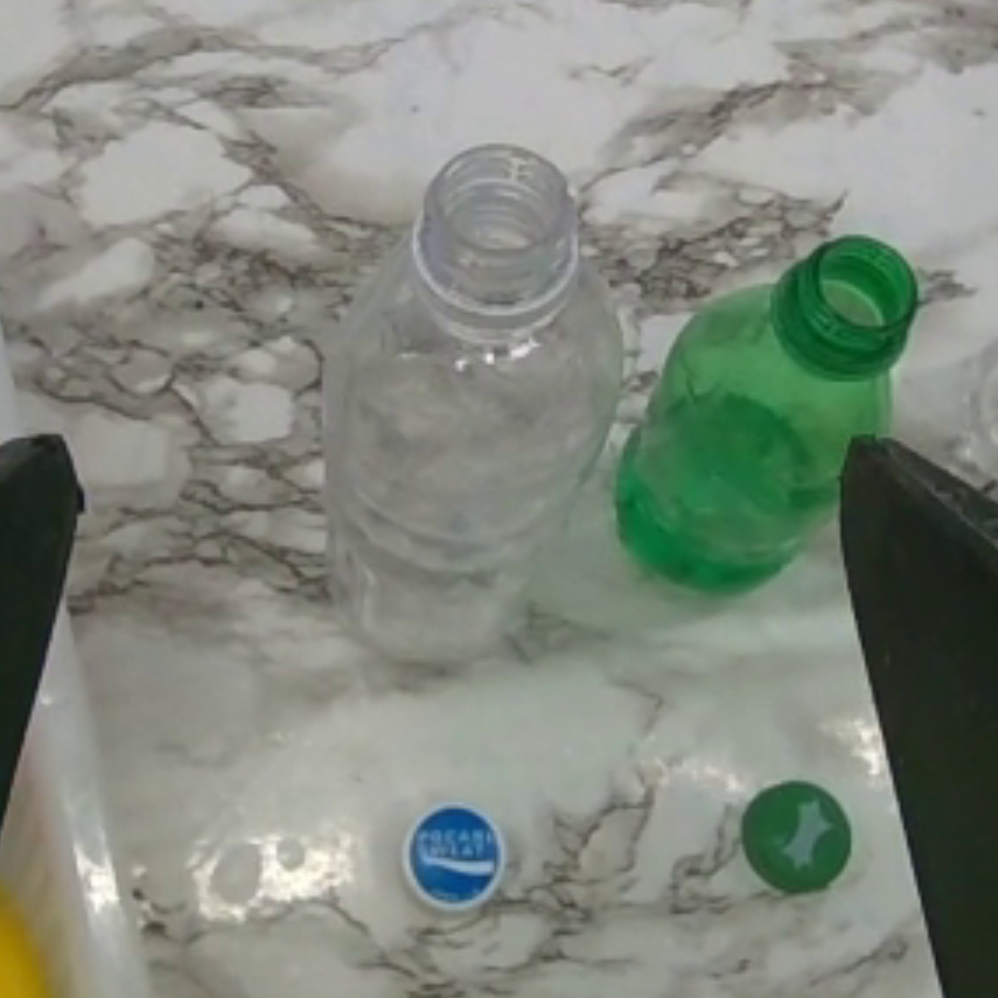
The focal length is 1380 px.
Prompt: Does the green cap at column 793, row 824 have to shift right or left so it's in the horizontal middle of the photo?
Response: left

Prompt: Ignoring horizontal offset, is the green bottle at column 775, row 372 down or up from the green cap at column 793, row 824 in the frame?
Response: up

Prompt: At a 1 cm opening, is the green cap at column 793, row 824 too wide for the gripper fingers? Reply YES or NO.
Response: YES.

